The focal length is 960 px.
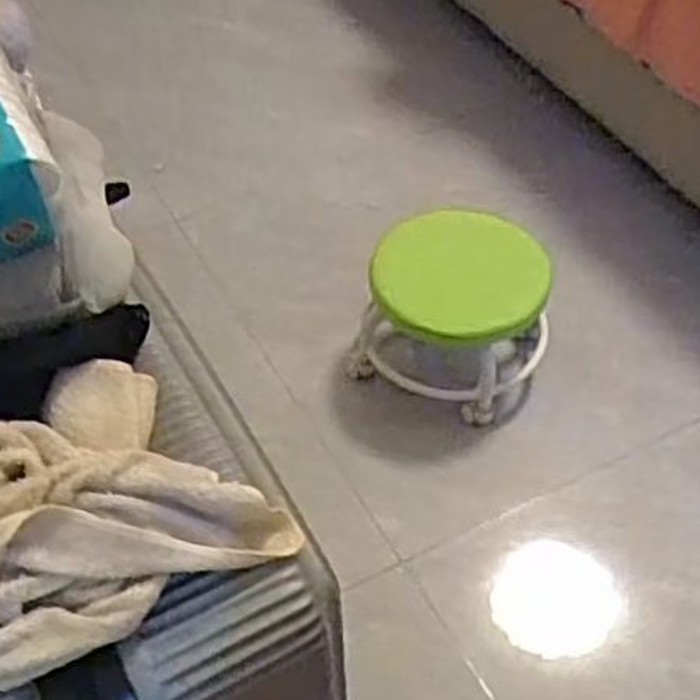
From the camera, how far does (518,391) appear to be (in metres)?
1.473

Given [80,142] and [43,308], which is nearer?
[43,308]

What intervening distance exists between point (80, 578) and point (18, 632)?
0.114 feet

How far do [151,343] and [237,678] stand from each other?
21.5cm

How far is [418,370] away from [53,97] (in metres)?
1.073

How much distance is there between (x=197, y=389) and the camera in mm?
545

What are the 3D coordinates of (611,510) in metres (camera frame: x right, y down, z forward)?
(0.382, 0.235, 1.404)

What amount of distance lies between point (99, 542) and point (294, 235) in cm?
140.3

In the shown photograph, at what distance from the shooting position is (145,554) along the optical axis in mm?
417

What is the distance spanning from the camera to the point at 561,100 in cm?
211.2

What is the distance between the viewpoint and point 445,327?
1.394 meters

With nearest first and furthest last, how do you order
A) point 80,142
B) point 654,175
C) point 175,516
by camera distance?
point 175,516 < point 80,142 < point 654,175

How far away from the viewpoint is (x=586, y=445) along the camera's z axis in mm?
1443

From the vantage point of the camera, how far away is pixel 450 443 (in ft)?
4.773

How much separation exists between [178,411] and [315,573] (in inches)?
4.93

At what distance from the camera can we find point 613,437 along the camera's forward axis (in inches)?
57.01

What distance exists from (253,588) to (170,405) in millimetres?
130

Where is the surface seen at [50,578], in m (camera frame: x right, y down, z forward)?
(-0.132, 0.100, 0.406)

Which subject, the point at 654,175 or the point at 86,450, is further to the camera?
the point at 654,175

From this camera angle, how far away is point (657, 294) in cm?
172.7

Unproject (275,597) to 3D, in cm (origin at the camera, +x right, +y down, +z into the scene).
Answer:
(-3.6, 11.8, 44.6)

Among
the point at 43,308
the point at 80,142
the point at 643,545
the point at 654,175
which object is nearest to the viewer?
the point at 43,308

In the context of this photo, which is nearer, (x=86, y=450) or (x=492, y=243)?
(x=86, y=450)
